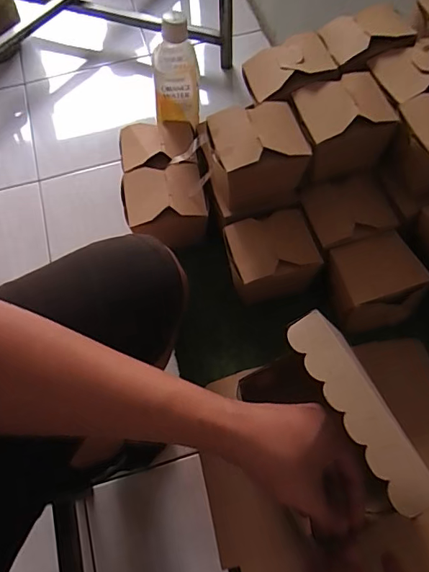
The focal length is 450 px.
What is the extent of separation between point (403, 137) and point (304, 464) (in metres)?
0.370

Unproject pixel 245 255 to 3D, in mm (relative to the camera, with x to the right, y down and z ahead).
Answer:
(35, -35, 524)

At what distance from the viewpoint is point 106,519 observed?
2.901 ft

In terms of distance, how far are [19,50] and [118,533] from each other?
4.917ft

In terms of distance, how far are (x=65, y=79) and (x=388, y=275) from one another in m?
1.398

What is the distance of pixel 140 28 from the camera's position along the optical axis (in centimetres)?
147.3

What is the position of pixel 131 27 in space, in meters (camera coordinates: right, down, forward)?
(-0.269, -0.834, 1.482)

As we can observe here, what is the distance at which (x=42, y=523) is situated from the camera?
2.813 feet

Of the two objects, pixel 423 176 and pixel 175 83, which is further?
pixel 175 83

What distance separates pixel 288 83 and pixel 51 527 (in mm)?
870

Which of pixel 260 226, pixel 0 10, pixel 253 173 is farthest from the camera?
pixel 0 10

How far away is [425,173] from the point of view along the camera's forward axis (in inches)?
20.12

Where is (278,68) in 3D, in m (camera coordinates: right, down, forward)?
(0.076, -0.254, 0.536)

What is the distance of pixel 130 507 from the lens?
0.894 m

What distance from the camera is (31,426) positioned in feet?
1.121

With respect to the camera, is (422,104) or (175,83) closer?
(422,104)

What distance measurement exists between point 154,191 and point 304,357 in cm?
30.5

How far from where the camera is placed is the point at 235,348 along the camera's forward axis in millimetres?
549

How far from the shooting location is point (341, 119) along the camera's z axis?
497 mm

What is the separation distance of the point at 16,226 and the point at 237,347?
3.123 ft

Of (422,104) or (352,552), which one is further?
(422,104)

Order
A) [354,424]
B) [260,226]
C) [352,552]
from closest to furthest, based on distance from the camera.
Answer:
[354,424]
[352,552]
[260,226]

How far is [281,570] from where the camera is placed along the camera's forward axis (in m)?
0.447
